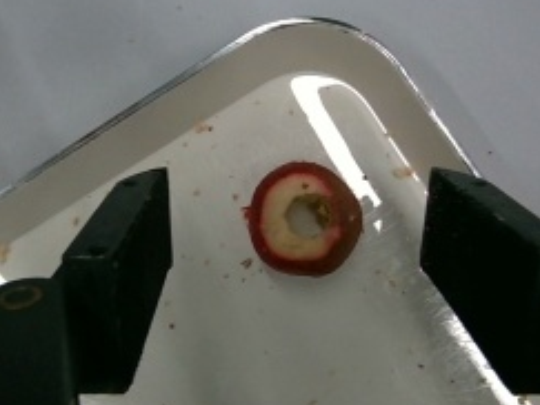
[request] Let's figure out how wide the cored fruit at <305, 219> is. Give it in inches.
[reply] Approximately 1.1 in
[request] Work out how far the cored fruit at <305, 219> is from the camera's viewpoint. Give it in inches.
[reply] Approximately 4.7 in
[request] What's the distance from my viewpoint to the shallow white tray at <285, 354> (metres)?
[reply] Approximately 0.130 m
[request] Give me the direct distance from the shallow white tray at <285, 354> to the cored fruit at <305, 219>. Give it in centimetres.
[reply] Approximately 3.9 cm
